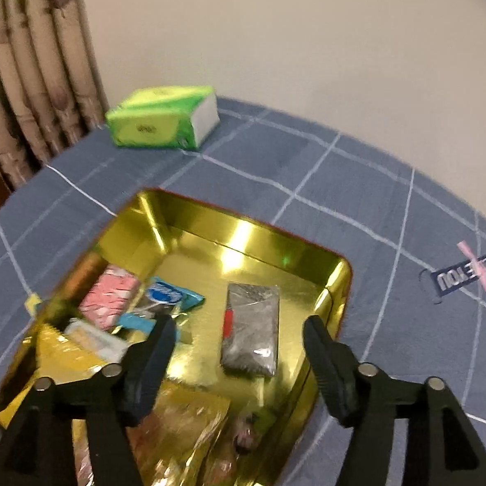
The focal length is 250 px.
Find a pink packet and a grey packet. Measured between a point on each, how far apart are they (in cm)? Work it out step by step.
Pink packet: pixel (109, 295), depth ≈ 16.8 cm
Grey packet: pixel (251, 328), depth ≈ 15.5 cm
Offset across the image ≈ 10.5 cm
Depth offset = 16.8 − 15.5 = 1.3 cm
Straight-line distance = √(offset across the image² + depth offset²) = √(10.5² + 1.3²) = 10.6 cm
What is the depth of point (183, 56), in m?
0.386
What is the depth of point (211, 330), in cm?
18.1
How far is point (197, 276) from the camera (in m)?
0.206
